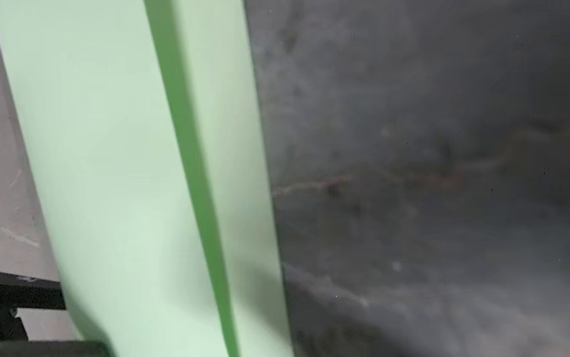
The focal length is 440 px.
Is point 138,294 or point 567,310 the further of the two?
point 138,294

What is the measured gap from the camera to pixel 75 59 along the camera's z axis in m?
0.106

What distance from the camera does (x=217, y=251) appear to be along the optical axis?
0.102m

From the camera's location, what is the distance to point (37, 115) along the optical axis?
0.118 m

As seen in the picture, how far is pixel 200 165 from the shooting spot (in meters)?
0.099

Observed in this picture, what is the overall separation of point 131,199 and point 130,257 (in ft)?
0.053

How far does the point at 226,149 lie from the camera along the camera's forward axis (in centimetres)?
9.0

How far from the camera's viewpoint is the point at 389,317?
6.8 cm

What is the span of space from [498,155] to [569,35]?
0.47 inches

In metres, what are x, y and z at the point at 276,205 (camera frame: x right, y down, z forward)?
(-0.002, 0.005, 0.082)

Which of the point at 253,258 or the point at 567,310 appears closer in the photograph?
the point at 567,310

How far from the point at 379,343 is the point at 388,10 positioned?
44 millimetres

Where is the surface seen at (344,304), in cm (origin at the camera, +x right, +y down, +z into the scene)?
(0.8, 1.9, 7.5)

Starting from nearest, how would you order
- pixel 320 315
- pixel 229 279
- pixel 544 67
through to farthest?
pixel 544 67
pixel 320 315
pixel 229 279

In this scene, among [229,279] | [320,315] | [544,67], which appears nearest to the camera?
[544,67]

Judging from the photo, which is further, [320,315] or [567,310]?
[320,315]

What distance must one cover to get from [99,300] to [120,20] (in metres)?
0.078

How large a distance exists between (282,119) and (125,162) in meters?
0.052

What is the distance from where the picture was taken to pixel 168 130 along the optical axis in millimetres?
99

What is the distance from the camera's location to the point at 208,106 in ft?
0.302

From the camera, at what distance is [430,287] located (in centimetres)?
6.1

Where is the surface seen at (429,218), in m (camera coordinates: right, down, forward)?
(0.017, 0.005, 0.059)
